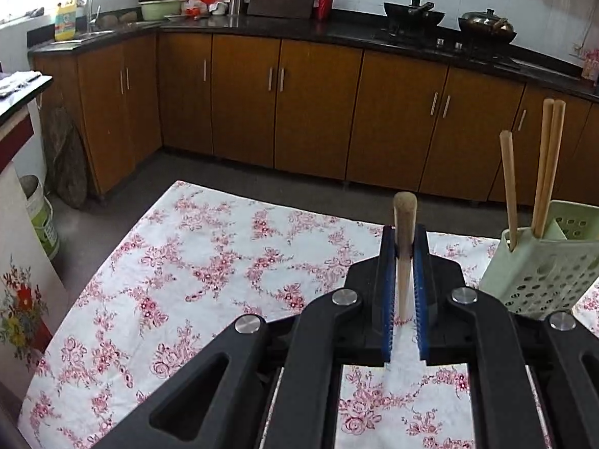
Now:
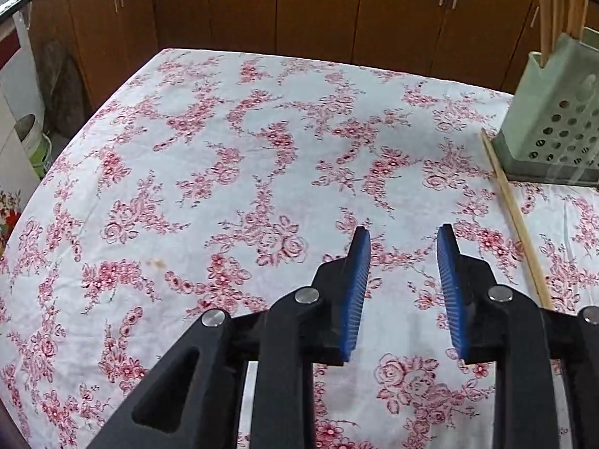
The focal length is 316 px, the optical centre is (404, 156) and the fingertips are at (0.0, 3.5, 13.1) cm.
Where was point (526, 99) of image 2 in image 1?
[498, 268]
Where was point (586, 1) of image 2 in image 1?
[548, 204]
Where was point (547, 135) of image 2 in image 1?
[515, 298]
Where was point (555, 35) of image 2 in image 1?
[521, 230]
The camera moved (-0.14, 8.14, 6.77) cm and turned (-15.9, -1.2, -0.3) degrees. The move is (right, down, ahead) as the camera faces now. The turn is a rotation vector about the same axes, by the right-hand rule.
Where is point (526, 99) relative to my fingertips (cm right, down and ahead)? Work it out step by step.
Match in image 1: (498, 268)
Lens distortion: too large to triangulate
Estimated depth ≈ 25.3 cm
Right of the camera ≈ 10.4 cm
Down from the camera ≈ -4.9 cm
Offset = (right, down, depth) - fingertips = (10.4, -4.9, 25.3) - (0.0, 3.5, 13.1) = (10.4, -8.4, 12.2) cm
Between the fingers? no
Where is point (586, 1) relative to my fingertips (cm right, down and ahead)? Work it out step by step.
Match in image 1: (548, 204)
Lens distortion: too large to triangulate
Estimated depth ≈ 16.4 cm
Right of the camera ≈ 12.0 cm
Down from the camera ≈ -10.2 cm
Offset = (right, down, depth) - fingertips = (12.0, -10.2, 16.4) - (0.0, 3.5, 13.1) = (12.0, -13.7, 3.3) cm
Between the fingers? no
